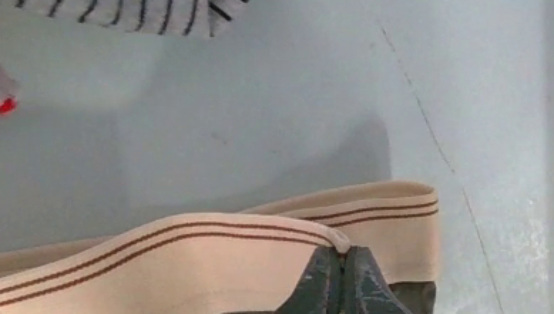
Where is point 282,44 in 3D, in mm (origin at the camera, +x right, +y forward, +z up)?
(2, 196, 35)

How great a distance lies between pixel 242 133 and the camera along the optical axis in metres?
0.202

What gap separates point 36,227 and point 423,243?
0.417 ft

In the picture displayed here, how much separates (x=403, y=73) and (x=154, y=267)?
10.5cm

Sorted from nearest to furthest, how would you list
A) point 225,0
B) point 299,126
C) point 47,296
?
point 225,0, point 47,296, point 299,126

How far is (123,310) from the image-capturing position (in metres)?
0.195

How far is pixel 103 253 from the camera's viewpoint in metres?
0.188

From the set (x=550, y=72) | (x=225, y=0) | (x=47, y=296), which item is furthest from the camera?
(x=550, y=72)

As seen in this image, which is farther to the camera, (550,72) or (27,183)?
(550,72)

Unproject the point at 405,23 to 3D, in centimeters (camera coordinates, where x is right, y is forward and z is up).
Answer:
(4.4, 20.5, 4.5)

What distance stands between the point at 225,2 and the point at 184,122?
5.5cm

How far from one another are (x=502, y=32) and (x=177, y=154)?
0.402ft

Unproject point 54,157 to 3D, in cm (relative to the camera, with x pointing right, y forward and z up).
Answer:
(-6.4, 18.8, 0.0)

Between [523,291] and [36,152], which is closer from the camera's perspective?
[36,152]

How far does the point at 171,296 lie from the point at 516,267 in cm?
14.8

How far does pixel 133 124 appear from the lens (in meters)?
0.191

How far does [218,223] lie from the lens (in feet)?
0.639

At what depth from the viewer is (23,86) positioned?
0.592ft

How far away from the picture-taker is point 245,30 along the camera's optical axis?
0.630 ft

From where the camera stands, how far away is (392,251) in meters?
0.214

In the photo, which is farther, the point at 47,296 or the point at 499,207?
the point at 499,207

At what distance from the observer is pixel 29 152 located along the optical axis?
186mm
